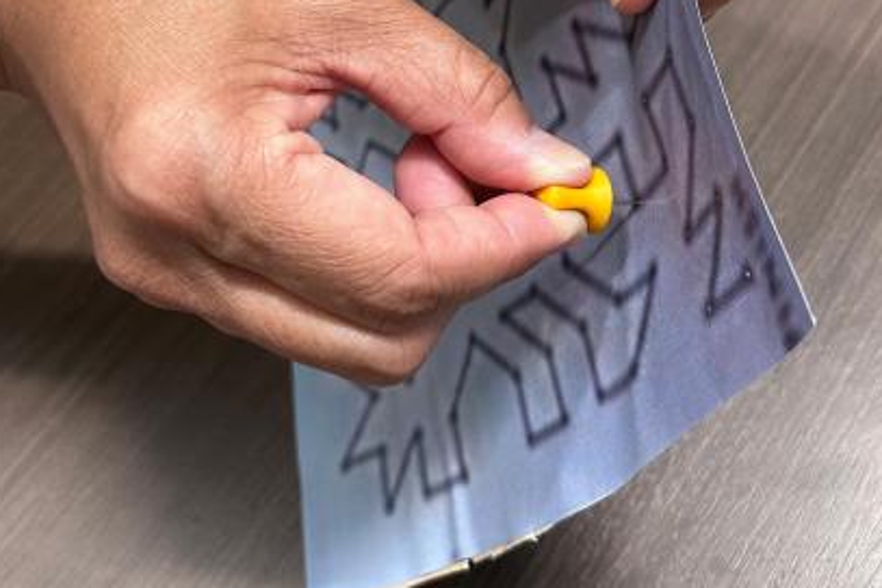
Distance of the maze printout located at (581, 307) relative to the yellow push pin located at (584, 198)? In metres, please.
About 0.027 meters

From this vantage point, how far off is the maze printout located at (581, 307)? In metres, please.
About 0.536 meters

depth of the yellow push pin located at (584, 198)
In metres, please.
About 0.524 meters

